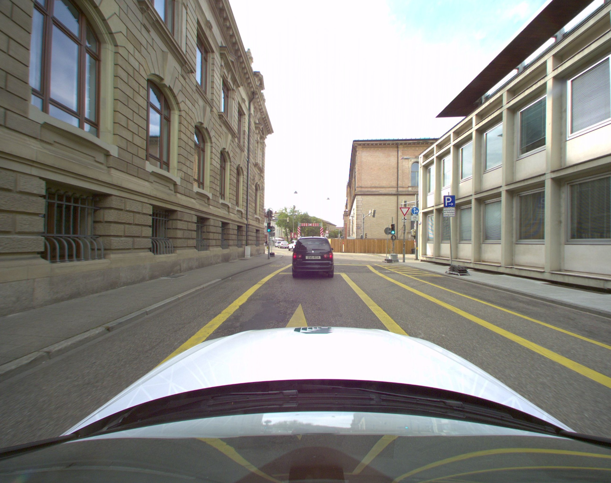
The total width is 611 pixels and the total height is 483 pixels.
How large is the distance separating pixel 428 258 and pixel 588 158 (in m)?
10.4

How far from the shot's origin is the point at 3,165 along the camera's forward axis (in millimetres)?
4191

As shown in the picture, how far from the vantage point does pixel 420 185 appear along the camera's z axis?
18683mm

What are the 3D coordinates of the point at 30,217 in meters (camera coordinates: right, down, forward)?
(-5.61, -0.45, 4.60)

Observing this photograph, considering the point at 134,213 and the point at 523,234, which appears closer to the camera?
the point at 134,213

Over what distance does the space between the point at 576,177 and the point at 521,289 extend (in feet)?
14.9

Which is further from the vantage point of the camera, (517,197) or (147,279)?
(517,197)

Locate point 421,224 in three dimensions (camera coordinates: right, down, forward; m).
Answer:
(8.97, -1.20, 18.35)

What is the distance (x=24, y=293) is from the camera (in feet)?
14.7

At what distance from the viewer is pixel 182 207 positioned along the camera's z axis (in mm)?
10146

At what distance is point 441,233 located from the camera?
633 inches

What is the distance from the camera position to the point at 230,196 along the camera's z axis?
54.4 feet

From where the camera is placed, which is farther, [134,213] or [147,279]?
[147,279]

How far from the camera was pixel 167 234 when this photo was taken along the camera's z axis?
32.0 ft

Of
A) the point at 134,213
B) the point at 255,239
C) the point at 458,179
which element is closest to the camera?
the point at 134,213

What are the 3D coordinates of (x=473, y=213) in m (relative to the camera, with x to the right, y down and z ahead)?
(8.98, -1.45, 12.51)

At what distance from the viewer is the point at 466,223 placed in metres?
13.6

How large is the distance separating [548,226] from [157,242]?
15.4m

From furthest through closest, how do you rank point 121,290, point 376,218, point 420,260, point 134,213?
1. point 376,218
2. point 420,260
3. point 134,213
4. point 121,290

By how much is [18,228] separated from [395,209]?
38.5 m

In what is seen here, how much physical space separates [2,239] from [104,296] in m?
2.13

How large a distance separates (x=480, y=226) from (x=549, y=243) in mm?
3971

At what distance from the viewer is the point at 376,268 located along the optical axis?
43.5 ft
